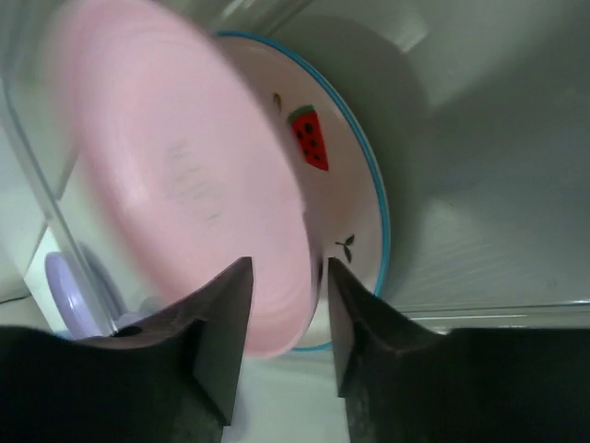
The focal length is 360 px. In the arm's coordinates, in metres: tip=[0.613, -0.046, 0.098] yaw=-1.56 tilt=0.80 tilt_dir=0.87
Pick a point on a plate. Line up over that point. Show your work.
Plate: pixel (343, 179)
Going straight down, the gripper lands at: (358, 224)
Offset right in the picture ≈ -0.009 m
Offset up in the picture ≈ 0.023 m
Picture right, in the arm's axes = (cos(yaw), sin(yaw)) = (cos(-1.56), sin(-1.56)) = (0.011, -1.000)
Picture up, in the arm's axes = (-sin(yaw), cos(yaw)) = (1.000, 0.011)
Move = offset right · picture right + offset up · picture up = -0.009 · (0.011, -1.000) + 0.023 · (1.000, 0.011) = (0.023, 0.009) m
Goal = tip + move = (0.613, -0.046) + (0.023, 0.009) = (0.636, -0.037) m
Distance to move = √(0.023² + 0.009²) = 0.025 m
Lined up before moving (within 0.02 m)? 0.025 ≥ 0.02, so no
